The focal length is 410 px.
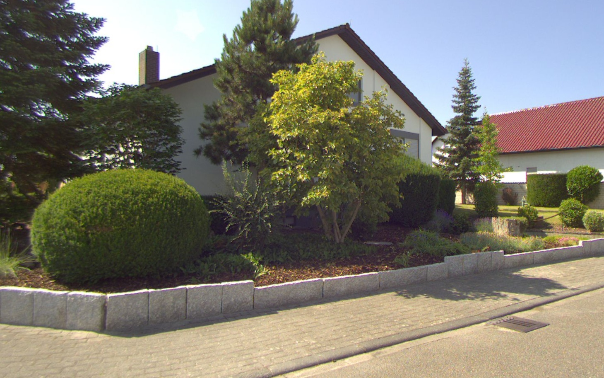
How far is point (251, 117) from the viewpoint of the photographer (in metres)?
7.79

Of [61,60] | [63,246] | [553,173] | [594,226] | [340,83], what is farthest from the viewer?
[553,173]

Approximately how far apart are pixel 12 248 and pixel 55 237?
3.15 m

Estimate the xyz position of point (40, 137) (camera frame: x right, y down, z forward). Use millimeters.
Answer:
(-5660, -1075, 9204)

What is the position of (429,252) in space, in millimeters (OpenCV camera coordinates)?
(2426, 1157, 7606)

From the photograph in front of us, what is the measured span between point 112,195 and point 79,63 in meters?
6.53

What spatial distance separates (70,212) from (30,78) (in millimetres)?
5232

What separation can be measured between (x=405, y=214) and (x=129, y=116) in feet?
23.9

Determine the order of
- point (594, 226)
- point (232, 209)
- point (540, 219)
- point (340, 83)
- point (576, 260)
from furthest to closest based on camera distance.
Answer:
point (540, 219) > point (594, 226) > point (576, 260) > point (340, 83) > point (232, 209)

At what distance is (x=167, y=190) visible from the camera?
593 centimetres

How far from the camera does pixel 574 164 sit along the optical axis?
78.5 ft

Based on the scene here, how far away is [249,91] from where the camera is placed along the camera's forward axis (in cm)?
967

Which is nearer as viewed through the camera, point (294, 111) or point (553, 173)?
point (294, 111)

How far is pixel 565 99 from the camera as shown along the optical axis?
31917mm

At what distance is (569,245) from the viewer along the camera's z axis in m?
9.02

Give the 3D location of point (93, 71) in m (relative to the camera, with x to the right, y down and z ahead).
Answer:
(-5.35, -2.92, 10.81)

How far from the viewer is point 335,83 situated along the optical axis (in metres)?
6.98

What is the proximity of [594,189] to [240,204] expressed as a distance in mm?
24886

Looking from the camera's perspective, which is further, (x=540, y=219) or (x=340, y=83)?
(x=540, y=219)

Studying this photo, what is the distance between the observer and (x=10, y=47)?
29.6ft

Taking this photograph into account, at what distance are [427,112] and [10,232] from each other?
648 inches

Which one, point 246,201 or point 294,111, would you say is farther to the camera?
point 246,201

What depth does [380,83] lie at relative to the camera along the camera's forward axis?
716 cm
